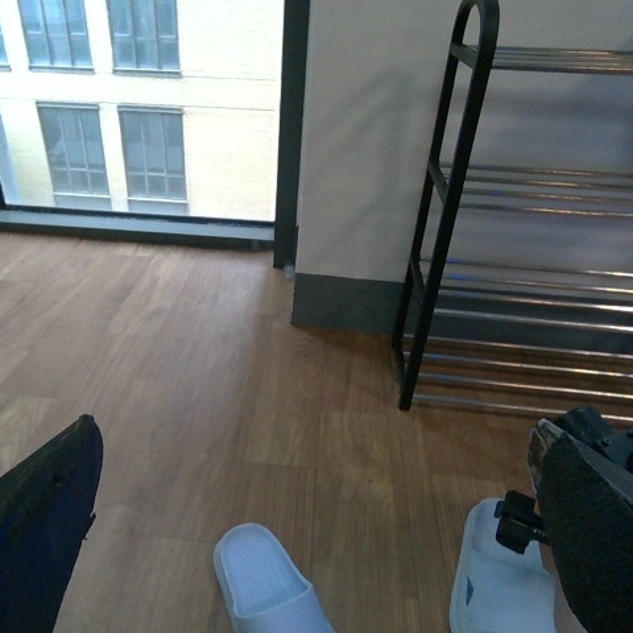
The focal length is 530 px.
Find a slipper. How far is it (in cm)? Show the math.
Location: (268, 596)
Opposite edges: (227, 606), (299, 572)
Size in pixels = √((299 − 227)² + (606 − 572)²) = 80 px
Real size ≈ 8.6 cm
Depth = focal length × real size ÷ size in pixels = 530 × 8.6 ÷ 80 = 57.0 cm
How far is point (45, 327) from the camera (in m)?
1.06
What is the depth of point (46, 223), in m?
1.49
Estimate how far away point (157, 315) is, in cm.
110.6
